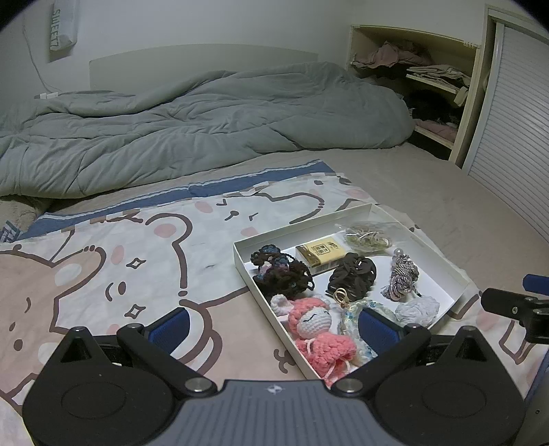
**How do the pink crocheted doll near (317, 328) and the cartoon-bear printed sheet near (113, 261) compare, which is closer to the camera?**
I'd say the pink crocheted doll.

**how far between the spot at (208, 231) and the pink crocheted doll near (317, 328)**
roughly 29 cm

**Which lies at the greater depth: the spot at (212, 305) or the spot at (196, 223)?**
Farther: the spot at (196, 223)

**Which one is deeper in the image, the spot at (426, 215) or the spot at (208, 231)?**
The spot at (426, 215) is further.

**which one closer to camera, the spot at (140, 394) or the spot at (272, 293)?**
The spot at (140, 394), it seems.

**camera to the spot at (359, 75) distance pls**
The depth is 124 cm.

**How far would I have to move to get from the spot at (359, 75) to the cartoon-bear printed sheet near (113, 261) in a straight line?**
The distance is about 161 cm.

